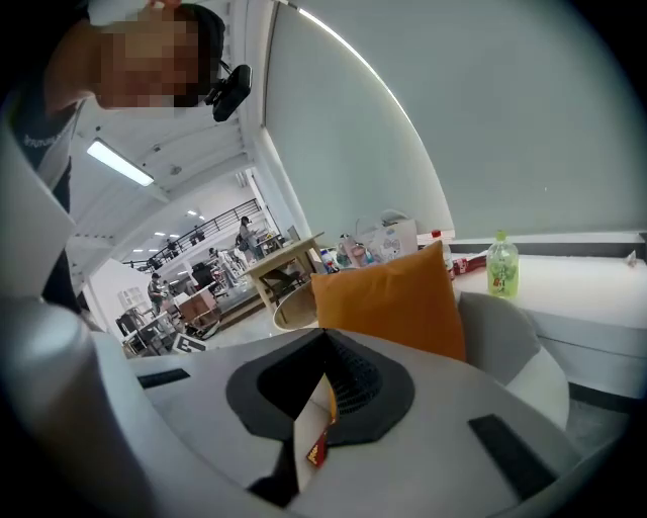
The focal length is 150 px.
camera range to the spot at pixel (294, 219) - 210.3 centimeters.
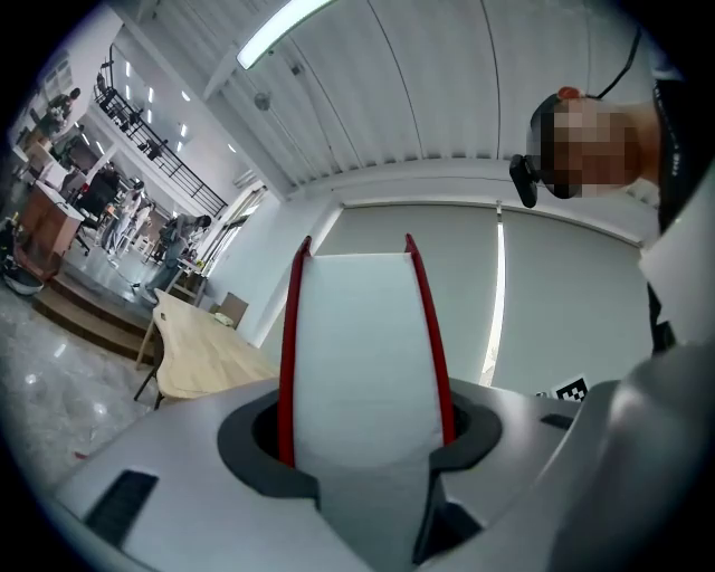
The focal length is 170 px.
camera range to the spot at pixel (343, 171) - 193.0 centimeters.
